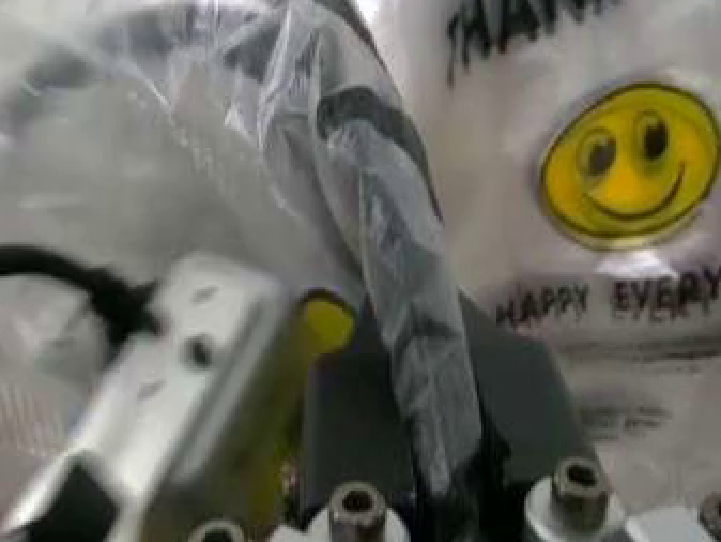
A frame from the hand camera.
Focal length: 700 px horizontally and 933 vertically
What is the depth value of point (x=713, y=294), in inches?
13.9 in
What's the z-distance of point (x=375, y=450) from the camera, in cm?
10.0 cm
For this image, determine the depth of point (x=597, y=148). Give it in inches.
15.5 in
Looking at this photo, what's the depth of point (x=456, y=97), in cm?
41.3 cm
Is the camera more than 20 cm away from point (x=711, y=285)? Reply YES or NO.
YES
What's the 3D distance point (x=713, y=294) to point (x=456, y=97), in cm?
15.9 cm
